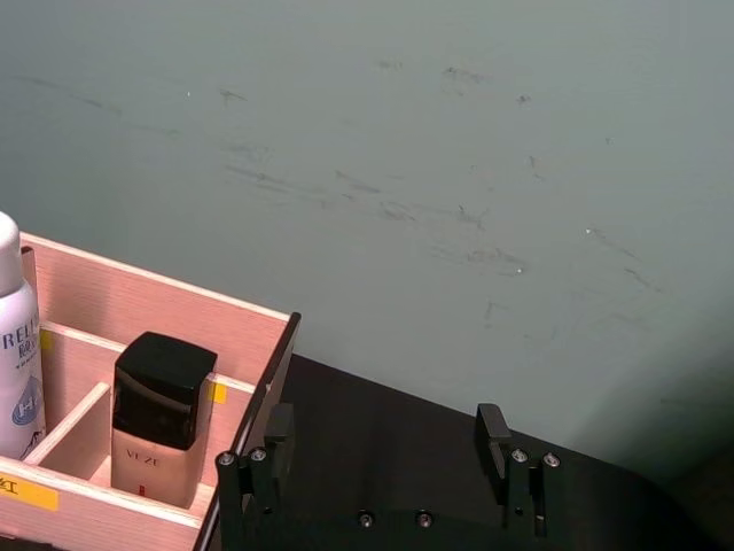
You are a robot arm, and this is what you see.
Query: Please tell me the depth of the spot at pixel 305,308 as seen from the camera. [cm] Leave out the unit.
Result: 44.4
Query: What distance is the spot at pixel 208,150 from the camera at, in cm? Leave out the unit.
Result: 39.2
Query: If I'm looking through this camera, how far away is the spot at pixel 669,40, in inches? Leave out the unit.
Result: 11.9
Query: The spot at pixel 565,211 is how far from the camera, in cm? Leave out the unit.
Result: 36.3
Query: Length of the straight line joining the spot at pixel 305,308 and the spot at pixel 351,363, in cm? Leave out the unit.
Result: 7.5
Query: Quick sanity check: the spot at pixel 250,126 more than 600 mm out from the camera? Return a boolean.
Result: False
